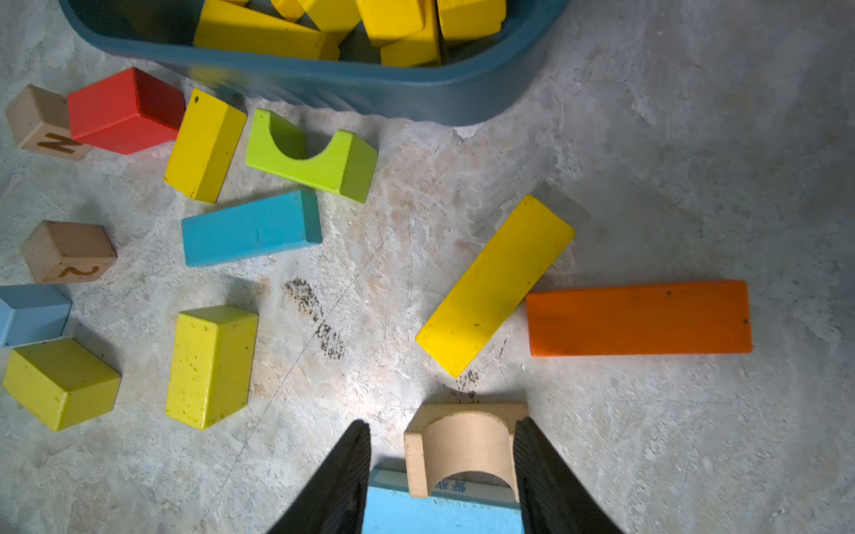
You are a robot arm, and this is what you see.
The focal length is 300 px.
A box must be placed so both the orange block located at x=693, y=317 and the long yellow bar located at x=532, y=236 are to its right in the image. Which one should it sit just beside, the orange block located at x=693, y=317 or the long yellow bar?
the long yellow bar
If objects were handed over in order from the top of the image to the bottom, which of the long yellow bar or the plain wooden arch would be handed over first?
the long yellow bar
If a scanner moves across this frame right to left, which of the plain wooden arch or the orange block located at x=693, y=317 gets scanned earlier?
the orange block
